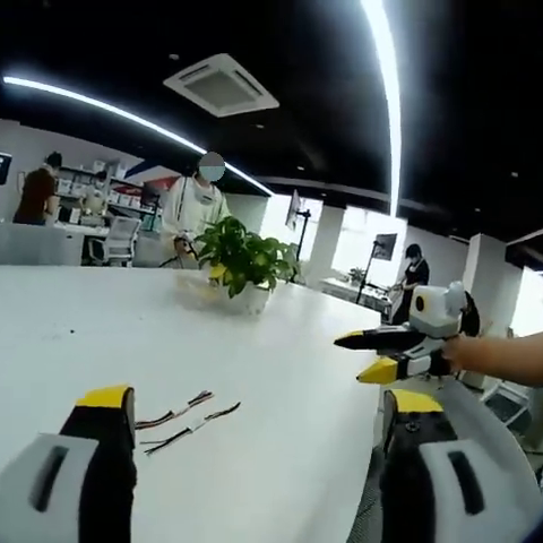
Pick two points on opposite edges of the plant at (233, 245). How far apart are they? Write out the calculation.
True size: about 33.2 cm
Opposite edges: (211, 223), (274, 287)
Apparent size = sqrt((274 - 211)^2 + (287 - 223)^2) = 90 px
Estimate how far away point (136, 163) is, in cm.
481.9
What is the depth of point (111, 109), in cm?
251.6
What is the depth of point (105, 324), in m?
0.480
